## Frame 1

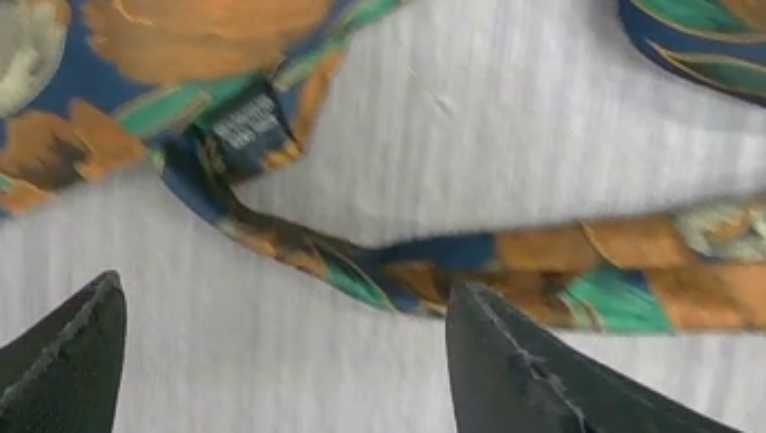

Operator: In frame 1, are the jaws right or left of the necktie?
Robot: right
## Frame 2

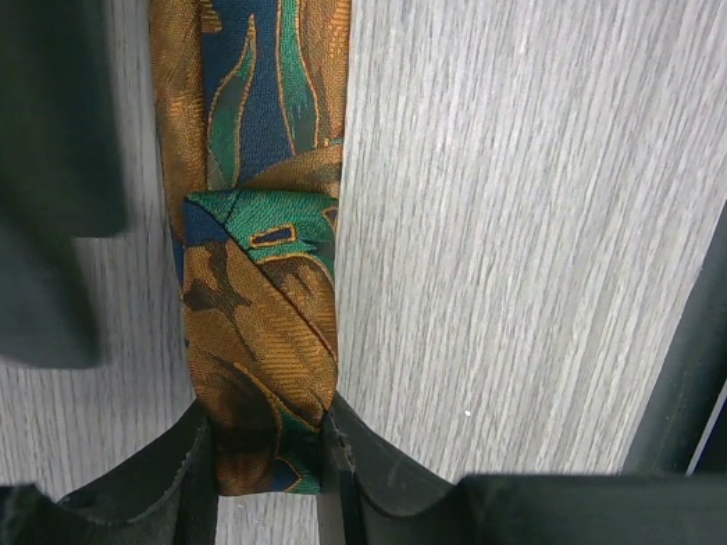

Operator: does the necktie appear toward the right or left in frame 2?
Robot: left
